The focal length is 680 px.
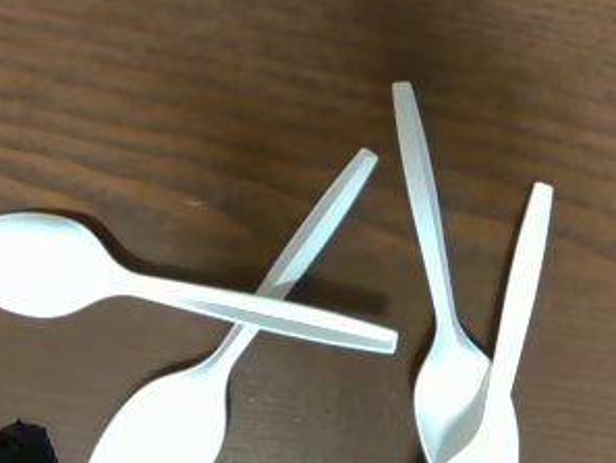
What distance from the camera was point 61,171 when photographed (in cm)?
26.8

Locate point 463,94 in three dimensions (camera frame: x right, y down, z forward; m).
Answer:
(0.065, -0.057, 0.275)

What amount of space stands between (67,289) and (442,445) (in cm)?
14.7

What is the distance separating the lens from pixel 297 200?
26.6 centimetres

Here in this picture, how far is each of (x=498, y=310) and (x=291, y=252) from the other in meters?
0.08

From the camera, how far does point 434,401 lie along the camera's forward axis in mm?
244

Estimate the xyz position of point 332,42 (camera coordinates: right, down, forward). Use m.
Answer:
(0.011, -0.078, 0.279)

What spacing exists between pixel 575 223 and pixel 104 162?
18.8cm

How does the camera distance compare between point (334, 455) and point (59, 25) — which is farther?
point (59, 25)

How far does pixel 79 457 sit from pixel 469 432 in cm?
14.0

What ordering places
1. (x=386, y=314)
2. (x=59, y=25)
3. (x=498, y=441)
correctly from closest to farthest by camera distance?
(x=498, y=441) → (x=386, y=314) → (x=59, y=25)

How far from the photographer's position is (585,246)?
263 mm

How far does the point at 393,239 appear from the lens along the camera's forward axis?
263 millimetres

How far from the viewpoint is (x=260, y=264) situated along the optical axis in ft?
0.86

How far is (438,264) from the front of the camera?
25.9 centimetres

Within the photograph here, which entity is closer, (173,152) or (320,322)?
(320,322)

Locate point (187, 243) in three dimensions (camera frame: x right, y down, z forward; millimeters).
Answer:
(-45, 5, 263)

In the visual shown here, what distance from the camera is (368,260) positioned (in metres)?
0.26

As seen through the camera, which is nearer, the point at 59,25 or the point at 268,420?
the point at 268,420

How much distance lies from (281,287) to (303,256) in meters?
0.01

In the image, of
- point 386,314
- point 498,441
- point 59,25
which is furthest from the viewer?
point 59,25

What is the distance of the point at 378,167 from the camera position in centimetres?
26.9

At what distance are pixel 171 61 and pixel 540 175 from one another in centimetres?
15.7
